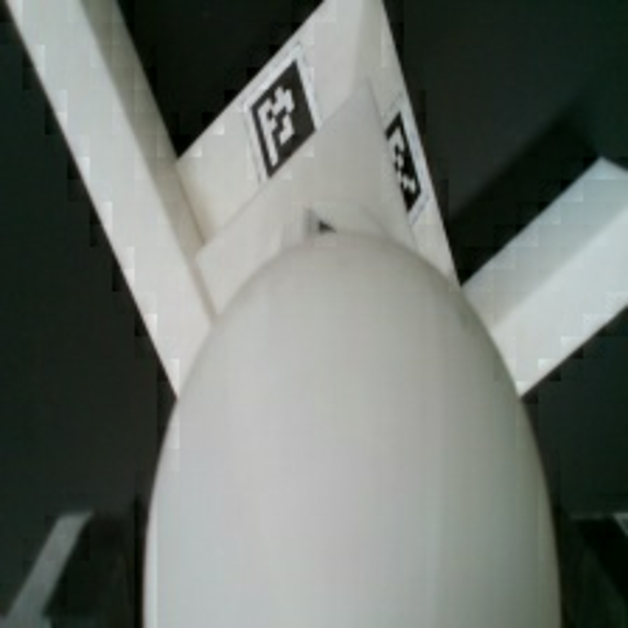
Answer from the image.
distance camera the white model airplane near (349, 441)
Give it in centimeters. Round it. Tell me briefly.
Roughly 5 centimetres.
